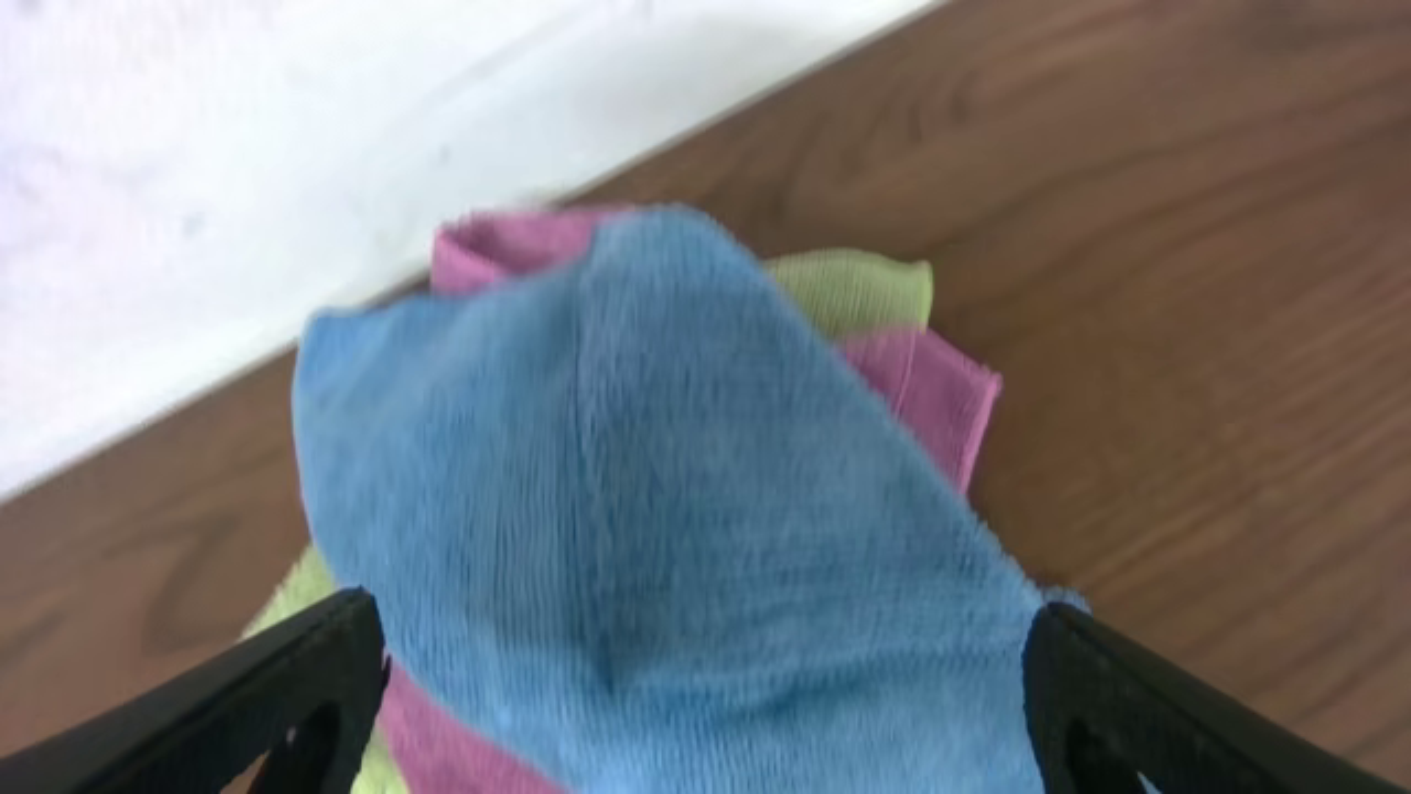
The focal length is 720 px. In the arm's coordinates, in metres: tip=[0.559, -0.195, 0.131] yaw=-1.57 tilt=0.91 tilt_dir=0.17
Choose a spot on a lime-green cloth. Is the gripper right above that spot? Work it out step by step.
Lime-green cloth: pixel (860, 294)
Spot straight below the gripper: (771, 695)
Error right in the image ≈ 0.030 m
Error up in the image ≈ 0.122 m
Image right, in the arm's axes = (cos(yaw), sin(yaw)) = (cos(-1.57), sin(-1.57)) = (0.001, -1.000)
Image up, in the arm's axes = (-sin(yaw), cos(yaw)) = (1.000, 0.001)
Move = error right * image right + error up * image up = 0.030 * (0.001, -1.000) + 0.122 * (1.000, 0.001) = (0.122, -0.030) m
New position = tip + move = (0.559, -0.195) + (0.122, -0.030) = (0.681, -0.225) m
Length of the move = sqrt(0.122^2 + (-0.030)^2) = 0.126 m
Lined up (within 0.02 m)? 0.126 >= 0.02, so no
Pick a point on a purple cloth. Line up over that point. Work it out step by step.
Purple cloth: pixel (938, 389)
Spot straight below the gripper: (771, 695)
Error right in the image ≈ 0.051 m
Error up in the image ≈ 0.090 m
Image right, in the arm's axes = (cos(yaw), sin(yaw)) = (cos(-1.57), sin(-1.57)) = (0.001, -1.000)
Image up, in the arm's axes = (-sin(yaw), cos(yaw)) = (1.000, 0.001)
Move = error right * image right + error up * image up = 0.051 * (0.001, -1.000) + 0.090 * (1.000, 0.001) = (0.090, -0.051) m
New position = tip + move = (0.559, -0.195) + (0.090, -0.051) = (0.649, -0.246) m
Length of the move = sqrt(0.090^2 + (-0.051)^2) = 0.103 m
Lined up to begin with (within 0.02 m)? 0.103 >= 0.02, so no
